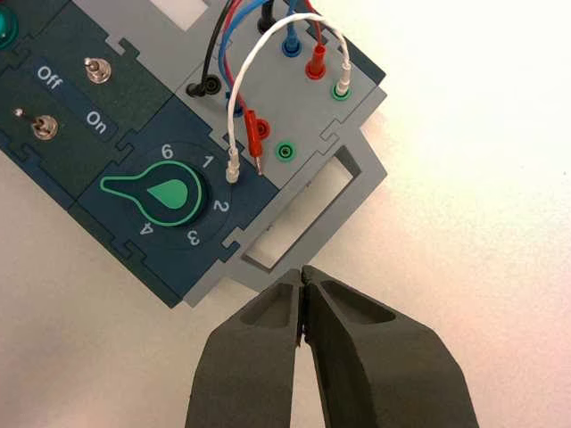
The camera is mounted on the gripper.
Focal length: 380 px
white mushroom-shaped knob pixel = Not found
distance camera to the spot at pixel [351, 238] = 34 centimetres
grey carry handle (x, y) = [355, 191]
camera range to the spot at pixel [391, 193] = 35 centimetres
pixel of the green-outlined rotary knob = [169, 193]
